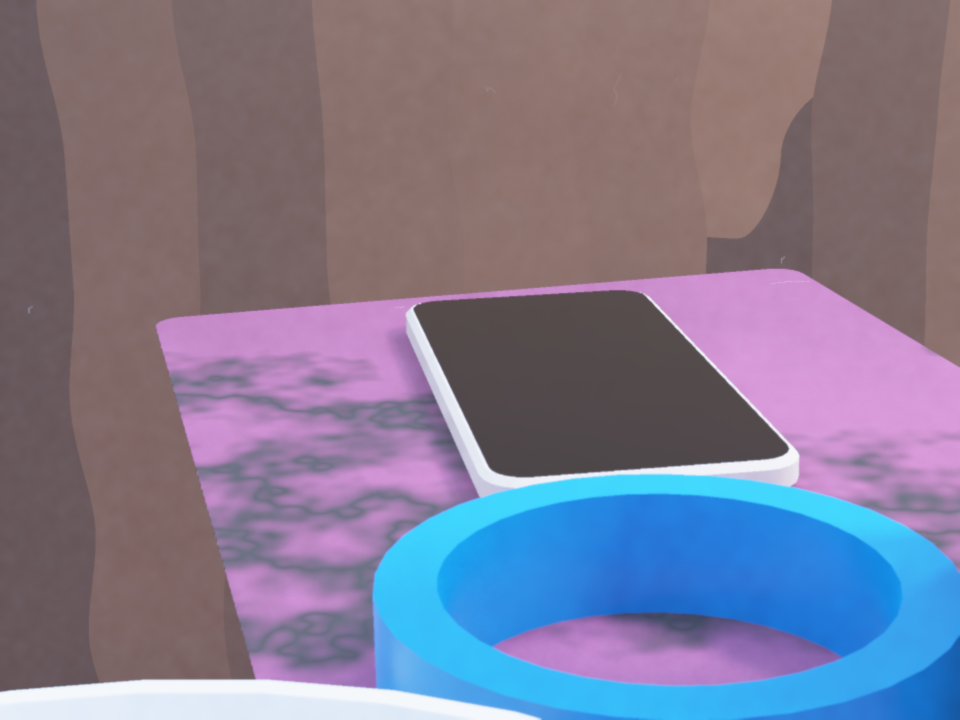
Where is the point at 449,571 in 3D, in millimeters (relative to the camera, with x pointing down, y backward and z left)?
(36, -316, 5)

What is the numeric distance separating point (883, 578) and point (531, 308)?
0.221 meters

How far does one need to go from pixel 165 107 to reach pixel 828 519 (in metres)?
0.374

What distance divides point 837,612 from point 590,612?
0.153 feet

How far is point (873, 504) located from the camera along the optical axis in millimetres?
397

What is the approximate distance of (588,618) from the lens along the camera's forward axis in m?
0.345

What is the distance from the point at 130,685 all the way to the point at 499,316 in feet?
1.002

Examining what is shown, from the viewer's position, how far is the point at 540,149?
0.668 metres

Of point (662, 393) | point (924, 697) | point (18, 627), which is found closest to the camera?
point (924, 697)

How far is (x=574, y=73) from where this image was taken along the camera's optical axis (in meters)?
0.663

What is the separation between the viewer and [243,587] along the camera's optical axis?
361 millimetres

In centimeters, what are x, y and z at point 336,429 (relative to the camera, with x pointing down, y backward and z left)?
(1.7, -44.9, 3.5)

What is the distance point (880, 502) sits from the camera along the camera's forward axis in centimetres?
39.8

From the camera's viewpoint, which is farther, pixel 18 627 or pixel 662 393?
pixel 18 627

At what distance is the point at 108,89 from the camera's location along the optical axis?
2.077 ft

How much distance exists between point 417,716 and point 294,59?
1.515 feet

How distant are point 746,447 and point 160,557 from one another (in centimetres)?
33.5

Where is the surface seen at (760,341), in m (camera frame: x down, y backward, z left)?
(-0.005, -0.513, -0.078)

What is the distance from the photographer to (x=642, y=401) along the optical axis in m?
0.440

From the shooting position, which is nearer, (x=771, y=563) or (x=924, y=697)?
(x=924, y=697)

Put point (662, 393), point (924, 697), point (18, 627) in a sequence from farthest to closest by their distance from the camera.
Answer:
point (18, 627) → point (662, 393) → point (924, 697)

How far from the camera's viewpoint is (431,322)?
1.665 ft

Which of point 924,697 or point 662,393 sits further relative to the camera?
point 662,393
